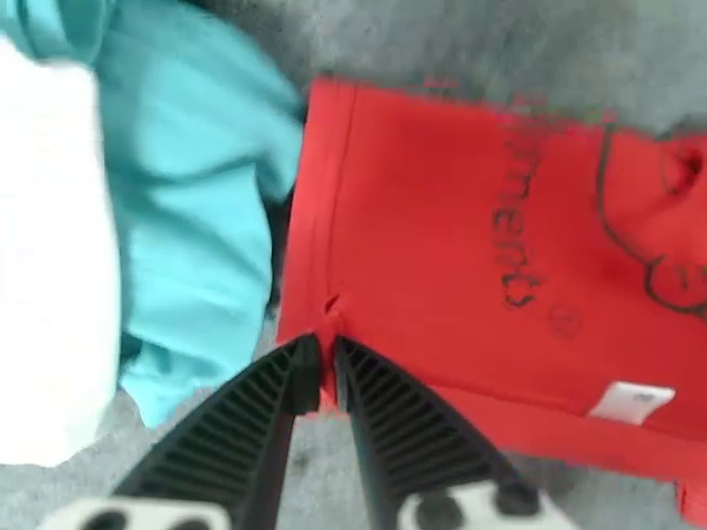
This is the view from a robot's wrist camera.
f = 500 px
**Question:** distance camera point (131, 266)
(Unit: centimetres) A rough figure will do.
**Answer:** 16 cm

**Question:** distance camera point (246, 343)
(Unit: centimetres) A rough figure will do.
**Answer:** 18 cm

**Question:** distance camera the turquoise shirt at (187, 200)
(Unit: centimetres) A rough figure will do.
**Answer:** 16 cm

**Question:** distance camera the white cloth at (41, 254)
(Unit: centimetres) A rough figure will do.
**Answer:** 14 cm

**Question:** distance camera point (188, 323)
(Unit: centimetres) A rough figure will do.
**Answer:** 17 cm

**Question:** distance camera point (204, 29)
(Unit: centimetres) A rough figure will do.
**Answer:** 16 cm

